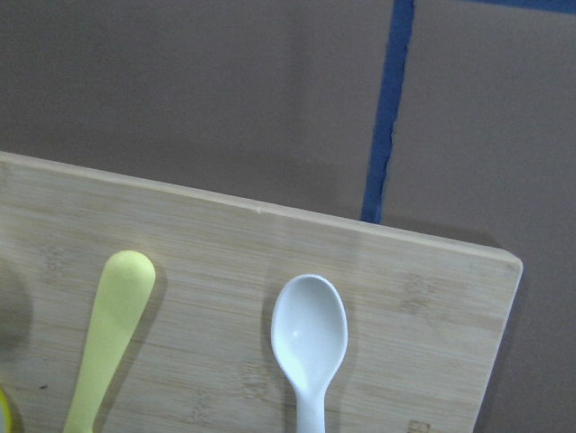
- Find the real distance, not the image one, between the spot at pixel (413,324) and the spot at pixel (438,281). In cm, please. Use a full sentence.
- From the spot at pixel (413,324) to the spot at pixel (438,281) it is 2.2 centimetres.
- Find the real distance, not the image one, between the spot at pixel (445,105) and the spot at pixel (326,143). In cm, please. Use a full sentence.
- From the spot at pixel (445,105) to the spot at pixel (326,143) it is 5.6 centimetres.
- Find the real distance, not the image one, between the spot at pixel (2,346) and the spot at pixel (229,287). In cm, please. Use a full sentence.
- From the spot at pixel (2,346) to the spot at pixel (229,287) it is 11.1 centimetres.
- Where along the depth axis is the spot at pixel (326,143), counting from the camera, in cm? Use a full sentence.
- The spot at pixel (326,143) is at a depth of 19.3 centimetres.
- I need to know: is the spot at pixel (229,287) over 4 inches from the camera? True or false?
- True.
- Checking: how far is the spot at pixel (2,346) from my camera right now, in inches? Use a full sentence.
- Measured from the camera, the spot at pixel (2,346) is 7.6 inches away.
